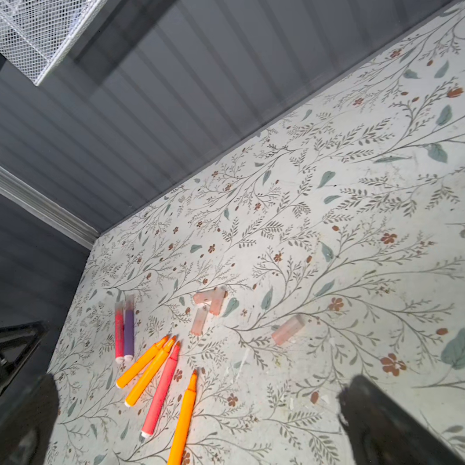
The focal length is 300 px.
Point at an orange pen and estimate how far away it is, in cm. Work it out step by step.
Location: (152, 351)
Edge pixels: (117, 387), (168, 336)
Apparent size = sqrt((168 - 117)^2 + (387 - 336)^2) = 72 px
Real size ≈ 12.0 cm
Distance from the camera = focal length * real size / apparent size = 300 * 12.0 / 72 = 50.0 cm
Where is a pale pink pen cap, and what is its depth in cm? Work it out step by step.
Location: (293, 325)
Edge pixels: (274, 341), (302, 317)
Apparent size = sqrt((302 - 274)^2 + (341 - 317)^2) = 37 px
Real size ≈ 4.2 cm
Distance from the camera = focal length * real size / apparent size = 300 * 4.2 / 37 = 34.1 cm
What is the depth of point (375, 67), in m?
0.487
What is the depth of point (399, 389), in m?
0.256
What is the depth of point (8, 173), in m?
0.839
